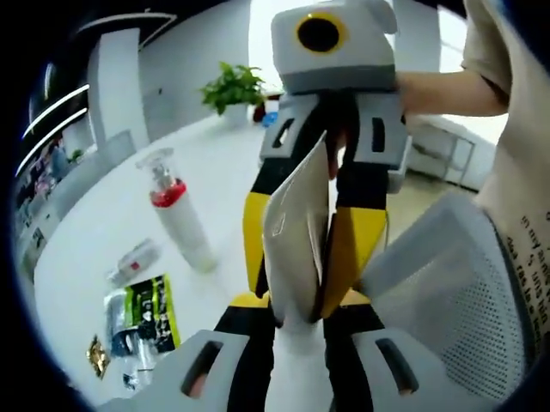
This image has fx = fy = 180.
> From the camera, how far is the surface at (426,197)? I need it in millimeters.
The camera is 1583 mm from the surface at (426,197).
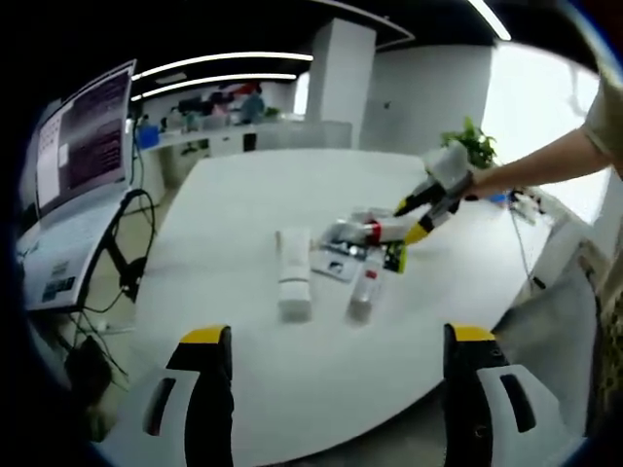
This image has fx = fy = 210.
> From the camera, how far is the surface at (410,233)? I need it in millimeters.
The camera is 360 mm from the surface at (410,233).
